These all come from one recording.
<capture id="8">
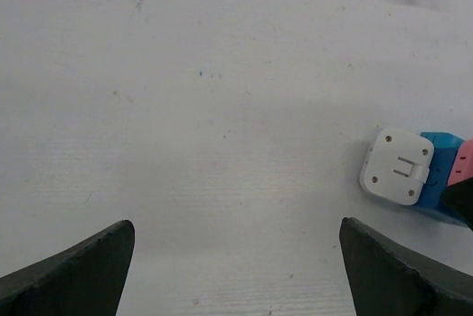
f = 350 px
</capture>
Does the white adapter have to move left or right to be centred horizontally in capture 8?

left

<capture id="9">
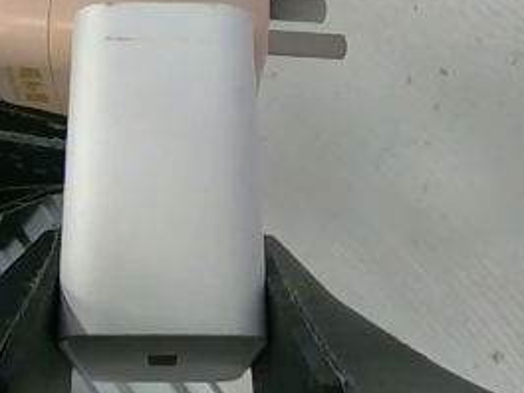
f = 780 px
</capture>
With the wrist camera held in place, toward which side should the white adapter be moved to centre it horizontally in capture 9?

right

